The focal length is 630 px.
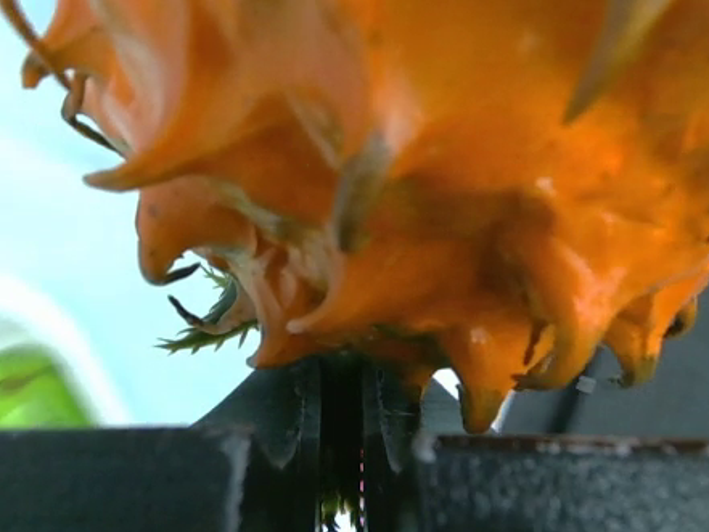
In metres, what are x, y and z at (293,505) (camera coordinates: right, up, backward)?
(-0.005, -0.018, -0.048)

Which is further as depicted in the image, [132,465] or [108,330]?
[108,330]

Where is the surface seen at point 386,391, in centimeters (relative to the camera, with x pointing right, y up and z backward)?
(0.5, -1.8, -9.3)

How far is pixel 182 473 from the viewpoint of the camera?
0.033 metres

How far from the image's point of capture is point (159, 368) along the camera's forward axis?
37.6 centimetres

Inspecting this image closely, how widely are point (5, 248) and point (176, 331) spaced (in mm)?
117

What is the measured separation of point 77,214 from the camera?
38.4cm

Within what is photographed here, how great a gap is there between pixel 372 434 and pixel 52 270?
35.6 centimetres

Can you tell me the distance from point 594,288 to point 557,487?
0.172 ft

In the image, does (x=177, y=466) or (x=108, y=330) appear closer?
(x=177, y=466)

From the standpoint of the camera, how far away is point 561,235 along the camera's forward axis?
0.079 meters

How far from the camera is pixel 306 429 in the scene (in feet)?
0.259

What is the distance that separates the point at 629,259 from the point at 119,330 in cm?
34.7

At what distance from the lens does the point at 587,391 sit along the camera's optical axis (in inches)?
15.24

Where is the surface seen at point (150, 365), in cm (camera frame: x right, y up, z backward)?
(-12.2, -5.9, -37.6)

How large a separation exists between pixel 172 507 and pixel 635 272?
0.069 m

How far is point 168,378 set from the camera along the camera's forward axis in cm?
37.6

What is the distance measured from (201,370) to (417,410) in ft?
1.020

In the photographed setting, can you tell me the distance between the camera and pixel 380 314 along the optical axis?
8.8 cm

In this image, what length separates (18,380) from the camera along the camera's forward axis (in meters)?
0.299
